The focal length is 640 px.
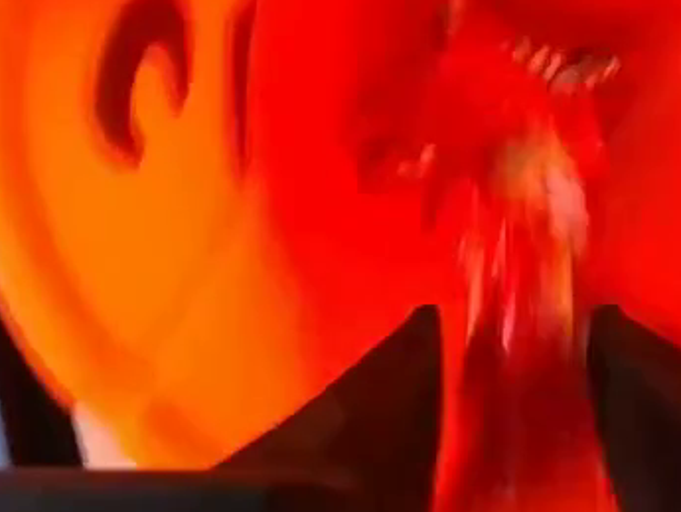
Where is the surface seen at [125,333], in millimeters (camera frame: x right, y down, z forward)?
(-34, 12, 112)

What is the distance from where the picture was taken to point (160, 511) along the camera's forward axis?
0.038 m

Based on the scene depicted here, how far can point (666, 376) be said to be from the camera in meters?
0.073

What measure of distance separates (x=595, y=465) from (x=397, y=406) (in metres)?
0.044

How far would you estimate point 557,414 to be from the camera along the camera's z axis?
0.098 meters

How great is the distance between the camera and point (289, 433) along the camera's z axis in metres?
0.067

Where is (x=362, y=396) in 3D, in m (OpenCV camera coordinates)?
(0.003, 0.016, 0.075)

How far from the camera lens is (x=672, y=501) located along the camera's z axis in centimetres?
6.8

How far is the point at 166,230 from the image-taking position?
11.6 cm

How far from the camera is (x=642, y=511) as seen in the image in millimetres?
77

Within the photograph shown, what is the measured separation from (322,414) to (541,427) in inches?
1.76

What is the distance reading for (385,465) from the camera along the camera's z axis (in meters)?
0.063

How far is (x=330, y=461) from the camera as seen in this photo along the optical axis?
6.1cm

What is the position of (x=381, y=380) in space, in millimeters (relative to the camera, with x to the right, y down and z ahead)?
(5, 15, 79)
